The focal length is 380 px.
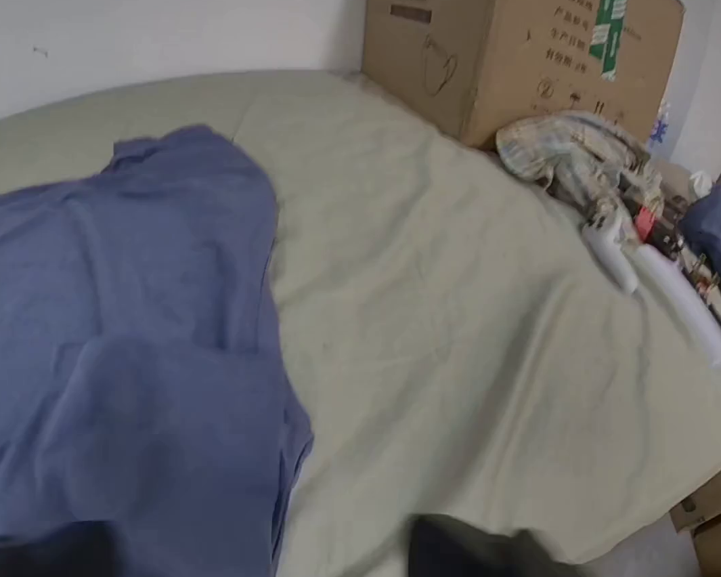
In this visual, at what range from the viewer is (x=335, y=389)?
0.834ft

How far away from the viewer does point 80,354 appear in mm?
222

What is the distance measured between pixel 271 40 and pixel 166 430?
110.0 cm

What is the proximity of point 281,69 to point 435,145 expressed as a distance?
627 millimetres

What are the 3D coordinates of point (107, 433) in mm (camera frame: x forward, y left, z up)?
(190, 155, -88)

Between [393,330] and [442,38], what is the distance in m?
0.647

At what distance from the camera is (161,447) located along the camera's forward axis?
0.629 feet

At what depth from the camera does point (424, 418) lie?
0.814 ft

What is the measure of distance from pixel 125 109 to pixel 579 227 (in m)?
0.865

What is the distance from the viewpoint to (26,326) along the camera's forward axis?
0.756 ft

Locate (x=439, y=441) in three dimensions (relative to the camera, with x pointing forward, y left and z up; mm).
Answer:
(237, -55, -96)

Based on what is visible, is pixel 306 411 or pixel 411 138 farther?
pixel 411 138

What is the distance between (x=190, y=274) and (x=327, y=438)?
0.585ft

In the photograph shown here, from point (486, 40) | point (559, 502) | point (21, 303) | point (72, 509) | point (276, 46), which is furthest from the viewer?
point (276, 46)

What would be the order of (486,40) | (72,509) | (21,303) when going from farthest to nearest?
(486,40) > (21,303) > (72,509)

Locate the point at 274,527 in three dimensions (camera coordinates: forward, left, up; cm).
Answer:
(17.6, 4.1, -12.8)

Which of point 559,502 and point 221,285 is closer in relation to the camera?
point 559,502

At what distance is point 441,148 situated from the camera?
62.5 cm

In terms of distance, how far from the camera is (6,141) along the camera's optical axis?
56.7cm

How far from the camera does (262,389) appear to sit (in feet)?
0.769

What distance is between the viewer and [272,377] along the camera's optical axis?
9.56 inches

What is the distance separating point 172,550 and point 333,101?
2.620ft
